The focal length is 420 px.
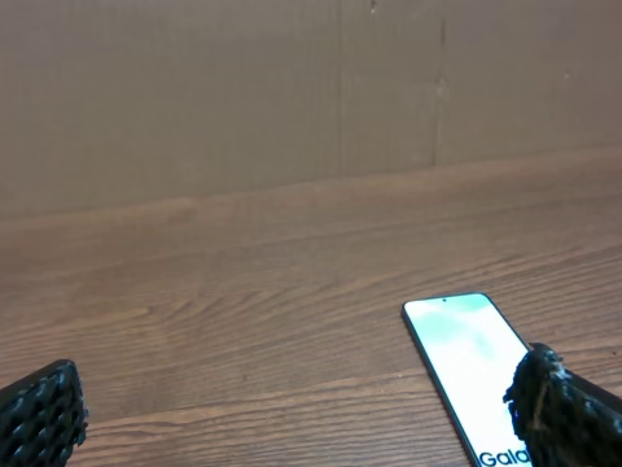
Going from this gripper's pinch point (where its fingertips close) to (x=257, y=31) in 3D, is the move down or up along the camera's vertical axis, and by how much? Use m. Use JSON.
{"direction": "up", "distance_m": 0.285}

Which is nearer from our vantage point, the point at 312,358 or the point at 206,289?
the point at 312,358

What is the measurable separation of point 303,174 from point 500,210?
26.6 centimetres

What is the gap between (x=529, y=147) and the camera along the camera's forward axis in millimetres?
666

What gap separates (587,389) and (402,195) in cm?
50.5

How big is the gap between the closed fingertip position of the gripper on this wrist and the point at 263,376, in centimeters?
23.0

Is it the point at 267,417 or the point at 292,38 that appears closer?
the point at 267,417

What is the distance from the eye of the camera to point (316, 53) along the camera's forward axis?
21.48 inches

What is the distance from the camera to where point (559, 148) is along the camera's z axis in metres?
0.677

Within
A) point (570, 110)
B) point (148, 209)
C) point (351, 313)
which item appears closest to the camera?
point (351, 313)

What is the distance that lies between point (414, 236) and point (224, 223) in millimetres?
229

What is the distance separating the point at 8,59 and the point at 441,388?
22.90 inches

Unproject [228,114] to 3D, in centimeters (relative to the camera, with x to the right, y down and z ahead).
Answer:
(-11.1, -15.9, 55.9)

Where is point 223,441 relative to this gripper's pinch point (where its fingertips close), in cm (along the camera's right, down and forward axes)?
(-5.0, 10.0, 17.1)

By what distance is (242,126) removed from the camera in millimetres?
570

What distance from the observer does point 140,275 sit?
0.433 m

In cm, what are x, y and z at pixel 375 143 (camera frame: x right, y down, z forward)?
(9.2, -13.0, 61.7)

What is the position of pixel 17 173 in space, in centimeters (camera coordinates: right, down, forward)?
(-39.5, -8.1, 54.0)

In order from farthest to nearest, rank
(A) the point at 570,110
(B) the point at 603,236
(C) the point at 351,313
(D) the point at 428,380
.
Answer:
(A) the point at 570,110, (B) the point at 603,236, (C) the point at 351,313, (D) the point at 428,380

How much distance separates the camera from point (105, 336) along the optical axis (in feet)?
1.162

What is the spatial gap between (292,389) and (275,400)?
0.014 metres

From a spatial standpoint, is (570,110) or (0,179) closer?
(0,179)

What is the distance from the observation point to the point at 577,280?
0.395 meters

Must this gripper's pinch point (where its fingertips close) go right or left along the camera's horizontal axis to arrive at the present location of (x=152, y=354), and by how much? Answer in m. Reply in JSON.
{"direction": "left", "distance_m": 0.123}

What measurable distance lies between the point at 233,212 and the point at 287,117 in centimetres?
15.0

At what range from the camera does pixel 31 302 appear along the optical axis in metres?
0.400

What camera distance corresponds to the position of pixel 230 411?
11.24 inches
